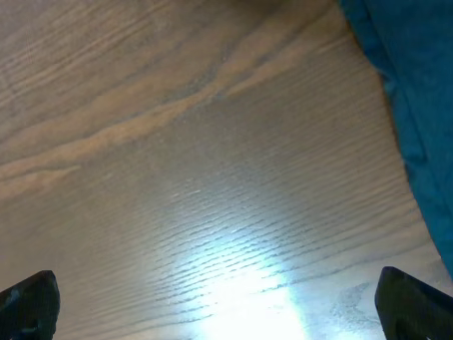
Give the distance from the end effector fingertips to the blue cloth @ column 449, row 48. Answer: Approximately 23.1 cm.
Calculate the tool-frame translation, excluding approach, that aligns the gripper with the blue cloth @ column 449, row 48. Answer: Right by 15.6 cm, up by 6.1 cm.
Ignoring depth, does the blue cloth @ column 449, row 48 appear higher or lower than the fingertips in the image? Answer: Higher.
